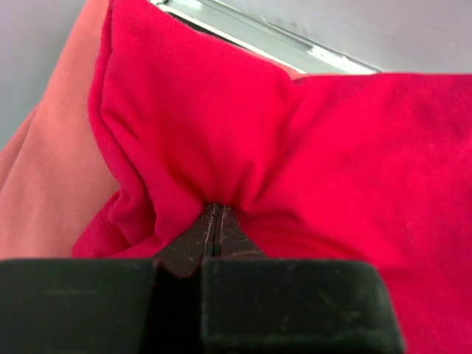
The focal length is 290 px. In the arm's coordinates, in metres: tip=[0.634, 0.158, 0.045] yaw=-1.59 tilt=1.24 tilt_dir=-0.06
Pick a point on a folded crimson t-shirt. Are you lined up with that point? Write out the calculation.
Folded crimson t-shirt: at (332, 147)
Going straight down, the gripper lands at: (220, 212)
Offset right in the picture ≈ 0.056 m
Offset up in the picture ≈ 0.032 m
Picture right, in the arm's axes = (cos(yaw), sin(yaw)) = (cos(-1.59), sin(-1.59)) = (-0.019, -1.000)
Picture up, in the arm's axes = (-sin(yaw), cos(yaw)) = (1.000, -0.019)
Move = offset right × picture right + offset up × picture up = 0.056 × (-0.019, -1.000) + 0.032 × (1.000, -0.019) = (0.031, -0.057) m
New position = tip + move = (0.634, 0.158) + (0.031, -0.057) = (0.665, 0.101) m
Length of the move = √(0.031² + (-0.057)²) = 0.065 m
Lined up (within 0.02 m)? 0.065 ≥ 0.02, so no
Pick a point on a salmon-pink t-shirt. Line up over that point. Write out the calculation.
Salmon-pink t-shirt: at (51, 169)
Going straight down, the gripper lands at: (220, 212)
Offset right in the picture ≈ -0.097 m
Offset up in the picture ≈ 0.026 m
Picture right, in the arm's axes = (cos(yaw), sin(yaw)) = (cos(-1.59), sin(-1.59)) = (-0.019, -1.000)
Picture up, in the arm's axes = (-sin(yaw), cos(yaw)) = (1.000, -0.019)
Move = offset right × picture right + offset up × picture up = -0.097 × (-0.019, -1.000) + 0.026 × (1.000, -0.019) = (0.028, 0.097) m
New position = tip + move = (0.634, 0.158) + (0.028, 0.097) = (0.662, 0.255) m
Length of the move = √(0.028² + 0.097²) = 0.101 m
Lined up before the move (within 0.02 m)? 0.101 ≥ 0.02, so no
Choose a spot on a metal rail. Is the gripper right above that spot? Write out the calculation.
Metal rail: at (251, 33)
Going straight down, the gripper lands at: (220, 212)
Offset right in the picture ≈ 0.023 m
Offset up in the picture ≈ 0.153 m
Picture right, in the arm's axes = (cos(yaw), sin(yaw)) = (cos(-1.59), sin(-1.59)) = (-0.019, -1.000)
Picture up, in the arm's axes = (-sin(yaw), cos(yaw)) = (1.000, -0.019)
Move = offset right × picture right + offset up × picture up = 0.023 × (-0.019, -1.000) + 0.153 × (1.000, -0.019) = (0.153, -0.026) m
New position = tip + move = (0.634, 0.158) + (0.153, -0.026) = (0.787, 0.132) m
Length of the move = √(0.153² + (-0.026)²) = 0.155 m
Lined up (within 0.02 m)? 0.155 ≥ 0.02, so no
